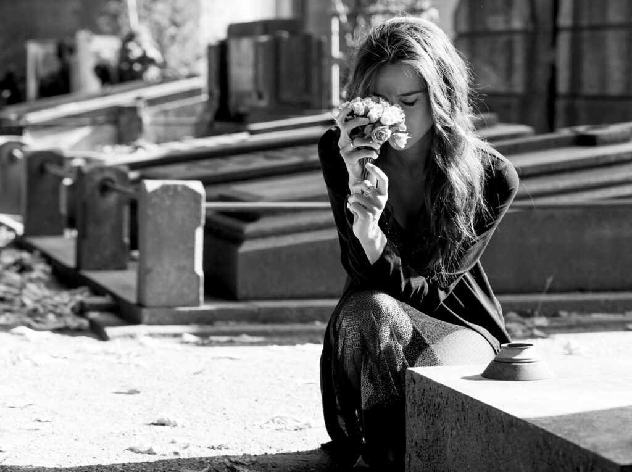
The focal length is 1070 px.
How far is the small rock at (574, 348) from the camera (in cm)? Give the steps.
Edge pixels: (563, 349), (583, 349)
Real size ≈ 12.2 cm
Apparent size = 583 - 563 = 20 px
Distance = focal length * real size / apparent size = 1070 * 12.2 / 20 = 652.7 cm
